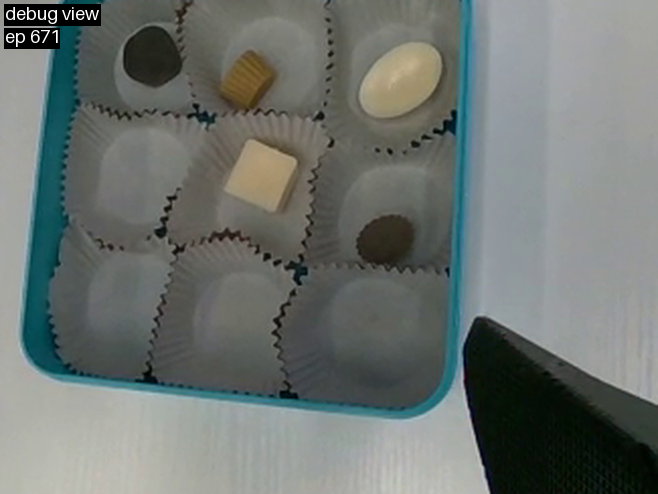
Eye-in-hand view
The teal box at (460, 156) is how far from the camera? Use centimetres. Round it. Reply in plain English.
31 centimetres.

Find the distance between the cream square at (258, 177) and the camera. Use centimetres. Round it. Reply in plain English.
I'd say 36 centimetres.

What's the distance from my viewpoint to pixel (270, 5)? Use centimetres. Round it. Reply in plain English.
It's about 37 centimetres away.

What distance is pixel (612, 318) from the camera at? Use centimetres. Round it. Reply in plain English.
Approximately 34 centimetres.

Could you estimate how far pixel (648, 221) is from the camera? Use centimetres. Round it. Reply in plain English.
34 centimetres, roughly.

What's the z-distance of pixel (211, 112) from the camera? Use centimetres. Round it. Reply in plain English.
Estimated at 36 centimetres.

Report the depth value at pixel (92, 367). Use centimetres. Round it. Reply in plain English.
Pixel (92, 367) sits about 36 centimetres away.

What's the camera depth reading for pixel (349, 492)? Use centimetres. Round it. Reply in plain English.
35 centimetres.

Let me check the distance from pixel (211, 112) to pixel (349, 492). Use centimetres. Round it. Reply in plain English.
Estimated: 18 centimetres.

